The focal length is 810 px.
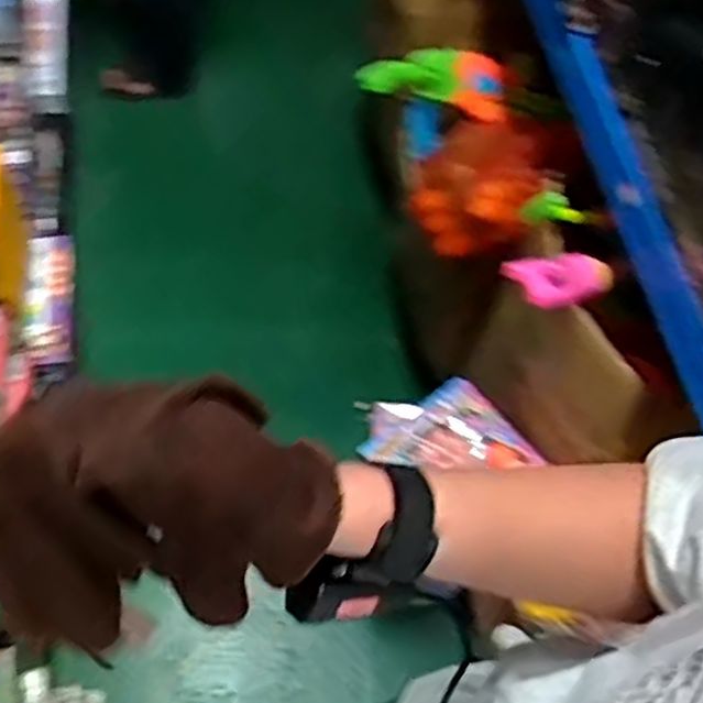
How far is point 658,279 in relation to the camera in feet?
3.158

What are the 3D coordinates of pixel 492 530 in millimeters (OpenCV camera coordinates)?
(78, 100, 456)

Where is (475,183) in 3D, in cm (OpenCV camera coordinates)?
(18.6, -25.3, 123.5)

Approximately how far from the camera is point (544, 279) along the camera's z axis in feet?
3.427

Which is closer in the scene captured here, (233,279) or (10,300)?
(10,300)

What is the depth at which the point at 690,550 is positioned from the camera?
40.5cm

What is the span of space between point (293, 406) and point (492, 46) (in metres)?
0.877

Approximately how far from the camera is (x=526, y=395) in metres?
1.213

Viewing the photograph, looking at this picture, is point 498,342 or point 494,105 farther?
point 494,105

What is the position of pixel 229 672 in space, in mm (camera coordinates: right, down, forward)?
(-226, 593, 1475)

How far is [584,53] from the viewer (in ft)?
3.106

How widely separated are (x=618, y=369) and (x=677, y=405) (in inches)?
3.39

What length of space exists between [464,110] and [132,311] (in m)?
0.918

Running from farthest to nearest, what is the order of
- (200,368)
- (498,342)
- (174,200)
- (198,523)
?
(200,368)
(174,200)
(498,342)
(198,523)

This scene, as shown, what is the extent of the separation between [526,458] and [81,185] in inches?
45.32

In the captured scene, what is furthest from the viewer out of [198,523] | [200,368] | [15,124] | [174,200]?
[200,368]

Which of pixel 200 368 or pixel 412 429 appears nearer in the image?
pixel 412 429

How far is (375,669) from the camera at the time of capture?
1.505 meters

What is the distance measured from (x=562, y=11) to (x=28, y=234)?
983 mm

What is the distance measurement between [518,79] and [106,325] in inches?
42.62

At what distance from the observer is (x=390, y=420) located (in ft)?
4.290

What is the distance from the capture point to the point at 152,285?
6.139 ft

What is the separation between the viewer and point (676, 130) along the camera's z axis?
0.864 m
